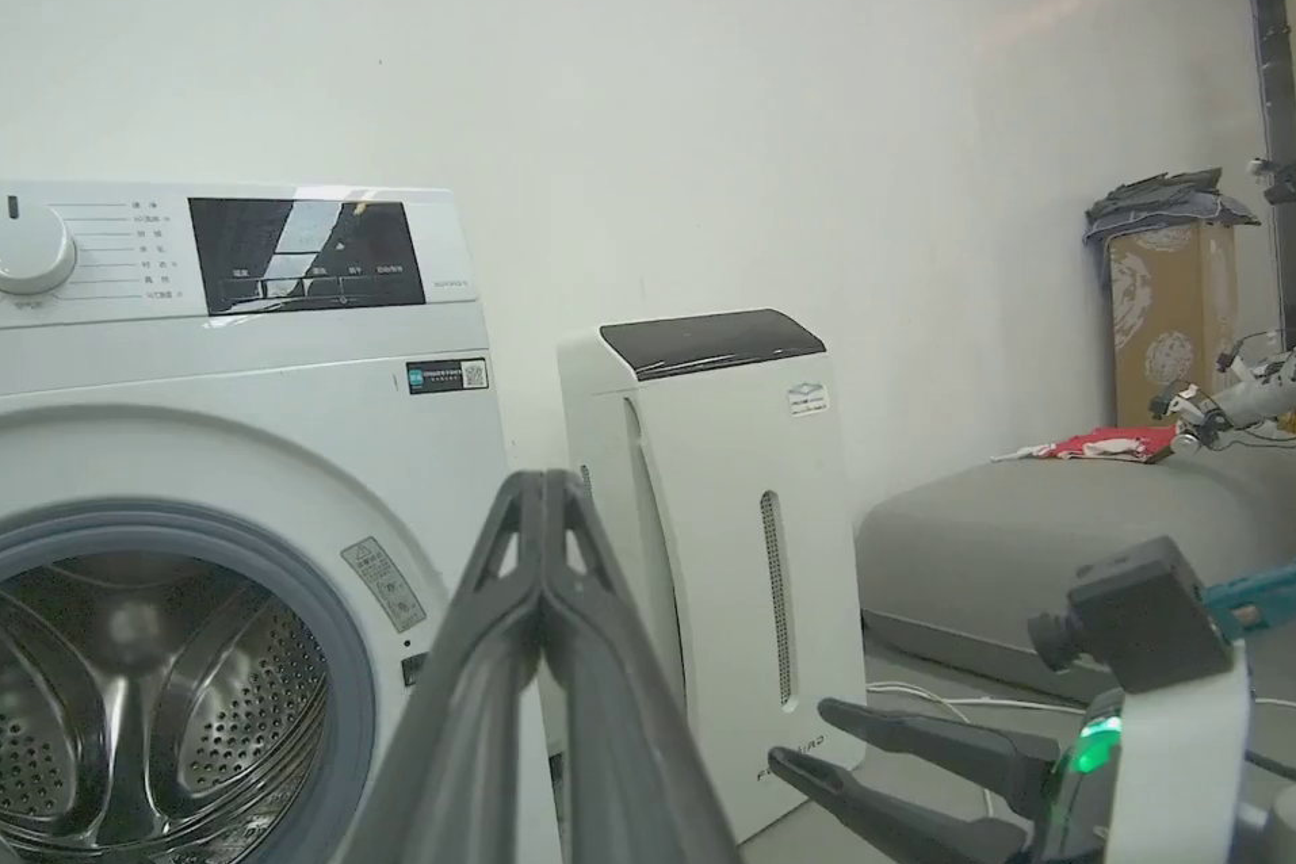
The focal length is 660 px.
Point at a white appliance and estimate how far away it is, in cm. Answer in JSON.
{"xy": [698, 401], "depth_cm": 82.3}
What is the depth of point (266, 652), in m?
0.479
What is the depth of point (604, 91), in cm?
111.0
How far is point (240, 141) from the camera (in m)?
0.876
